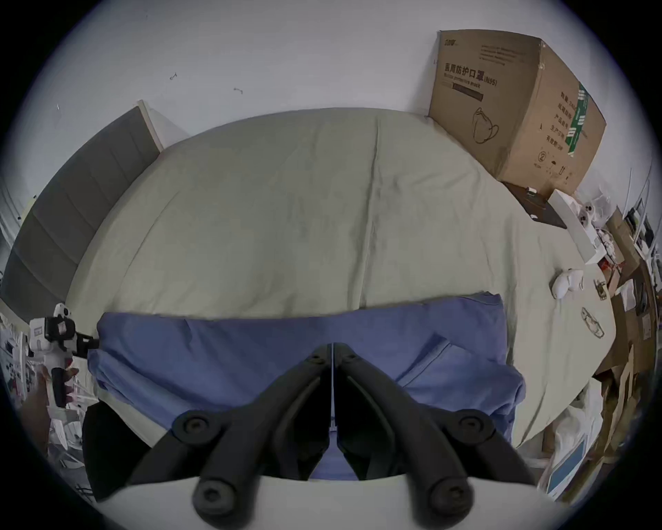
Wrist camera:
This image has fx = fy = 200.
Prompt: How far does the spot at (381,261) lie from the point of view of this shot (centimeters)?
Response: 26.3 cm from the camera.

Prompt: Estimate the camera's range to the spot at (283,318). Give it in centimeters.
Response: I'd say 22.4 cm.

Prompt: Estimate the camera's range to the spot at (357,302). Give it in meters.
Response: 0.234 m from the camera.

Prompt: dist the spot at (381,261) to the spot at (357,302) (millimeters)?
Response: Close to 68 mm.

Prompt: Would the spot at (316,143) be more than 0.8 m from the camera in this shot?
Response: No.

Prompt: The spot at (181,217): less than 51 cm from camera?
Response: Yes.

